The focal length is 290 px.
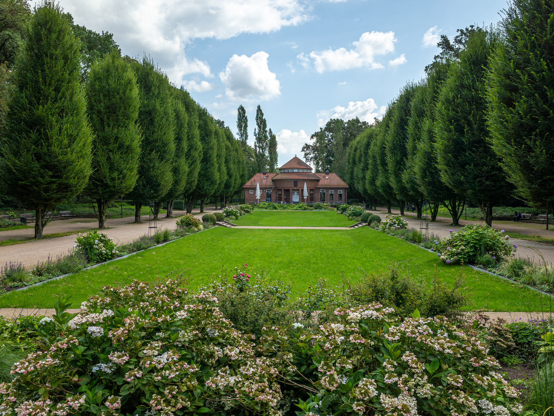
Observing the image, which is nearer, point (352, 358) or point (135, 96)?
point (352, 358)

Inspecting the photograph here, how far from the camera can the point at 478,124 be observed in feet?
48.2

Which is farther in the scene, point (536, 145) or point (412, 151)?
point (412, 151)

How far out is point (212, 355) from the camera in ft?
8.32

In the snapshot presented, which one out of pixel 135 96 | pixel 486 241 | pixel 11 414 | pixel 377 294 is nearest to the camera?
pixel 11 414

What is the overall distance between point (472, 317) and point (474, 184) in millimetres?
12729

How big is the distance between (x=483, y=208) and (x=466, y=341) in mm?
16606

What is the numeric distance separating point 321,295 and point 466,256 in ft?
20.7

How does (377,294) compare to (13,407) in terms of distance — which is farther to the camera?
(377,294)

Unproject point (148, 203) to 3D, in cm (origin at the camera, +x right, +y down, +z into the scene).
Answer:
(-965, -35, 2238)

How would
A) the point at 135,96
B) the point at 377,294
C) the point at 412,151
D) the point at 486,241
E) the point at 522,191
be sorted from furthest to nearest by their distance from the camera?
the point at 412,151, the point at 135,96, the point at 522,191, the point at 486,241, the point at 377,294

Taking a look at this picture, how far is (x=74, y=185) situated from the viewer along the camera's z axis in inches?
526

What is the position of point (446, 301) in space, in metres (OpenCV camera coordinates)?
(2.56, 1.40, 4.21)

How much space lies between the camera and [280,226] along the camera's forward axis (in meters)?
20.0

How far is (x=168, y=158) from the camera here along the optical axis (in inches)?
846

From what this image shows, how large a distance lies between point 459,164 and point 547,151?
553 centimetres

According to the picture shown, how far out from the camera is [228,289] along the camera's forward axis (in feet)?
13.9

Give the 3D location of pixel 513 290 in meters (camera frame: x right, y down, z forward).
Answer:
(5.26, 1.83, 6.15)

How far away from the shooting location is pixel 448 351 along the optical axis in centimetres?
221

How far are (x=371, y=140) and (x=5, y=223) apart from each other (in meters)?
35.5

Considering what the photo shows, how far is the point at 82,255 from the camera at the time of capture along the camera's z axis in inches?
361

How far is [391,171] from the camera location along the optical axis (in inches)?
984

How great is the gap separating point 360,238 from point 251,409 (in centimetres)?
1315
